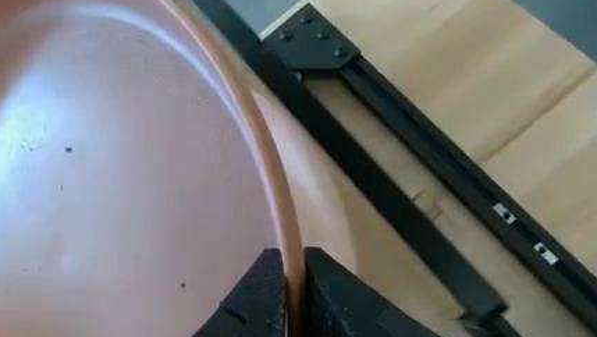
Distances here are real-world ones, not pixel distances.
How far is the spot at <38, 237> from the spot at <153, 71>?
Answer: approx. 8.0 centimetres
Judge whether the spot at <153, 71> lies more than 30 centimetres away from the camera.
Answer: no
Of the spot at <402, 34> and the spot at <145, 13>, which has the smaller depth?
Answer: the spot at <145, 13>
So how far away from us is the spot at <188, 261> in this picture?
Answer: approx. 12.8 centimetres
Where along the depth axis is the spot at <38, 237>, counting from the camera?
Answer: approx. 15.6 centimetres
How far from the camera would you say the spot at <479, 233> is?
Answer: approx. 31.7 centimetres
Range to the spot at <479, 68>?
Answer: approx. 35.1 centimetres
